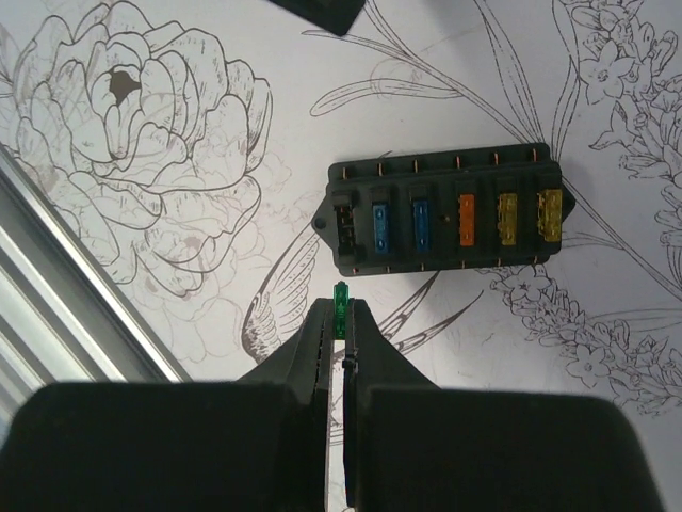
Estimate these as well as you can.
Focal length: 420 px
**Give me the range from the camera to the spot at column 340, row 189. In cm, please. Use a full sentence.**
The z-distance from the camera to the spot at column 340, row 189 is 17.1cm.

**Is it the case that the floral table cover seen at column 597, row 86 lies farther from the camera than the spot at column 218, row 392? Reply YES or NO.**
YES

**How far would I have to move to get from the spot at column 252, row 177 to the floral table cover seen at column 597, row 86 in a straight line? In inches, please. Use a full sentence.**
The distance of the spot at column 252, row 177 from the floral table cover seen at column 597, row 86 is about 6.1in.

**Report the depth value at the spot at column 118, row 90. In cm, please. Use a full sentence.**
In camera coordinates, the spot at column 118, row 90 has a depth of 19.8cm.

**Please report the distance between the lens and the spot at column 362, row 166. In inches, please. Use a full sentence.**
Looking through the camera, the spot at column 362, row 166 is about 7.2in away.

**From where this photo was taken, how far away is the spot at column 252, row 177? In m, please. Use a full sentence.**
In this image, the depth of the spot at column 252, row 177 is roughly 0.200m.

